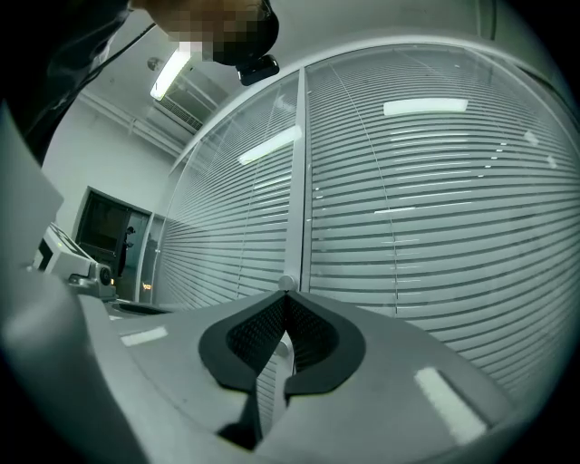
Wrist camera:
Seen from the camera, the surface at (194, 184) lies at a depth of 28.7 inches.
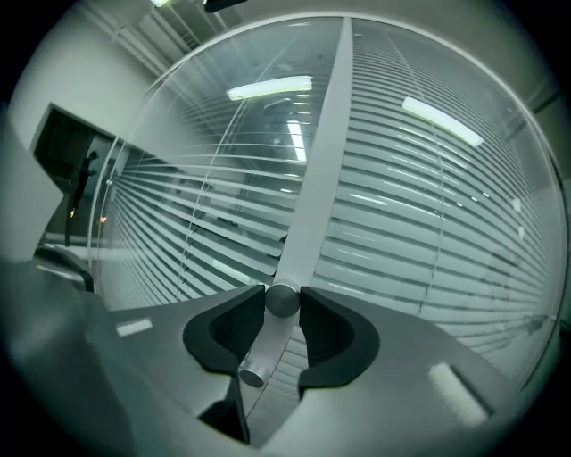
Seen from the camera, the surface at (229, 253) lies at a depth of 6.7 inches.
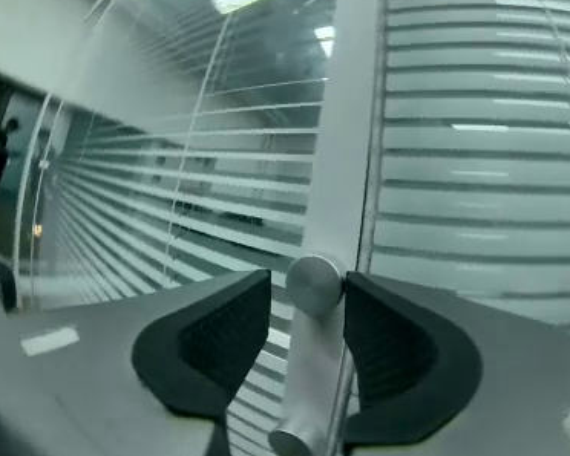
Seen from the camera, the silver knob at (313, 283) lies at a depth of 5.2 inches.
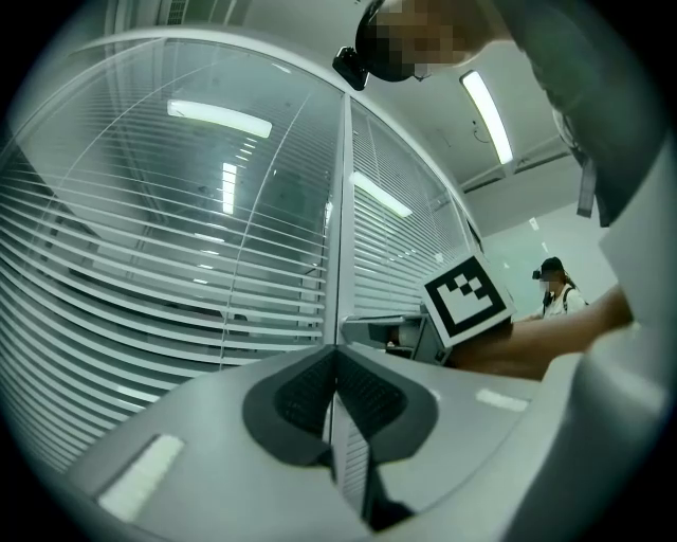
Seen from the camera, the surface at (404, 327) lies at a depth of 6.5 inches.
